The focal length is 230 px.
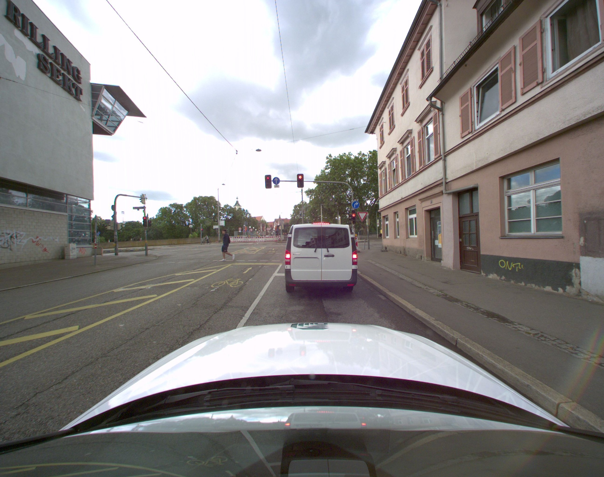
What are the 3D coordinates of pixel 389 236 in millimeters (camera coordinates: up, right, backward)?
(47, 6340, -17273)

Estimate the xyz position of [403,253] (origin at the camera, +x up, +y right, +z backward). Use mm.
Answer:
(-991, 6184, -14340)

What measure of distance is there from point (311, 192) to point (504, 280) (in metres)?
40.8

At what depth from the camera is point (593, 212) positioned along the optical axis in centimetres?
461

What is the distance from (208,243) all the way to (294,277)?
139 feet

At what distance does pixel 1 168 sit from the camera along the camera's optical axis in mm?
11501

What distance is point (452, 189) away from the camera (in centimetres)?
873

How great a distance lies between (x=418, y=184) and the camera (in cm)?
1196

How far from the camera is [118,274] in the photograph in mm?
9971

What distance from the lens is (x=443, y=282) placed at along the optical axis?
6912 mm

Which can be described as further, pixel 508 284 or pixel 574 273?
pixel 508 284

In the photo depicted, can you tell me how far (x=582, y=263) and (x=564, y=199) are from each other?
4.70ft

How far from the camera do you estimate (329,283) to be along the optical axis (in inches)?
216

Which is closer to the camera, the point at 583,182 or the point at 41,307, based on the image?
the point at 583,182

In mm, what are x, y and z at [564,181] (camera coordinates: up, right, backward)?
(1241, 5849, -5126)

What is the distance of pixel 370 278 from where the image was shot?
752 cm

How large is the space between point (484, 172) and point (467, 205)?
152cm

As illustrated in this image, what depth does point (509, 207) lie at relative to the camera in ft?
22.0

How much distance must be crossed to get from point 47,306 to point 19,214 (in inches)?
552

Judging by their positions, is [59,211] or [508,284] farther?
[59,211]

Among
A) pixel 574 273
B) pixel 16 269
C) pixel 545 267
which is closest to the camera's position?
pixel 574 273

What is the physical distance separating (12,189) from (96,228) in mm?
5083

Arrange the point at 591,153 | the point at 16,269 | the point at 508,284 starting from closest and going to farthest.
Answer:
the point at 591,153, the point at 508,284, the point at 16,269
